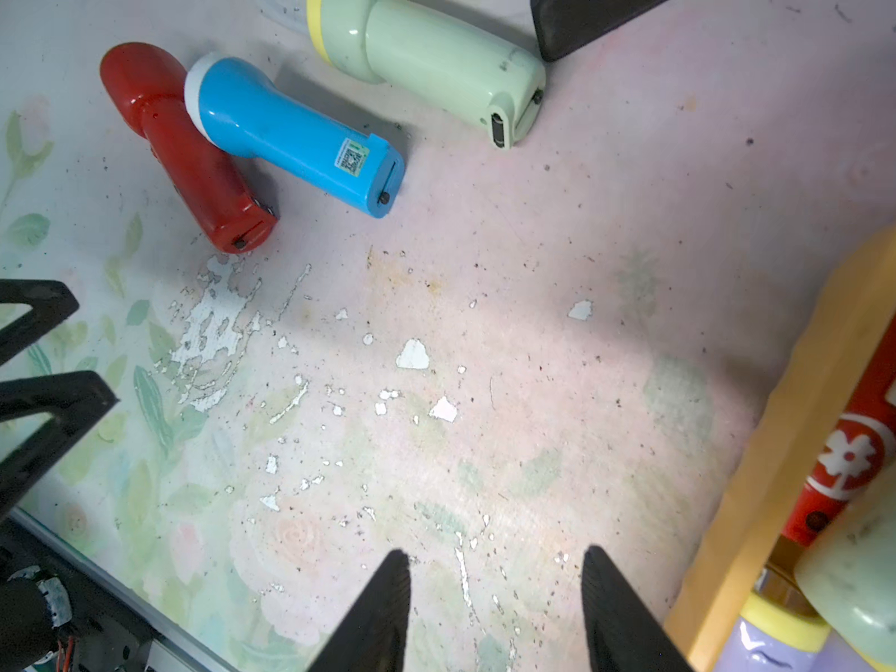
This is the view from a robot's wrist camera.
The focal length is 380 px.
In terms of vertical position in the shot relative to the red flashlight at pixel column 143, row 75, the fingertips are further down.
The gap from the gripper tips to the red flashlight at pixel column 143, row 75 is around 0.31 metres.
